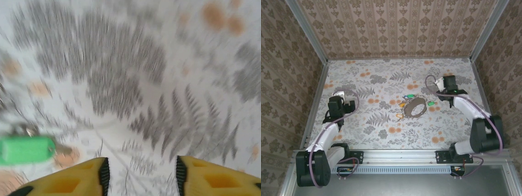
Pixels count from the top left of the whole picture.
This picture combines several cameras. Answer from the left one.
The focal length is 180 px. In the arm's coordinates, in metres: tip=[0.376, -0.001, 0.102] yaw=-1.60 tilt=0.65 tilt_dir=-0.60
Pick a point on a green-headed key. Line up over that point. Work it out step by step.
Green-headed key: at (23, 151)
Spot straight below the gripper: (106, 141)
Offset right in the picture ~ -0.071 m
Offset up in the picture ~ -0.003 m
Picture right, in the arm's axes = (cos(yaw), sin(yaw)) = (cos(-1.60), sin(-1.60)) = (-0.029, -1.000)
Picture up, in the arm's axes = (-sin(yaw), cos(yaw)) = (1.000, -0.029)
Move = offset right * picture right + offset up * picture up = -0.071 * (-0.029, -1.000) + (-0.003) * (1.000, -0.029) = (-0.001, 0.071) m
Target = tip + move = (0.376, -0.001) + (-0.001, 0.071) = (0.375, 0.070) m
Length of the move = sqrt((-0.001)**2 + 0.071**2) = 0.071 m
Lined up before moving (within 0.02 m)? 0.071 >= 0.02, so no
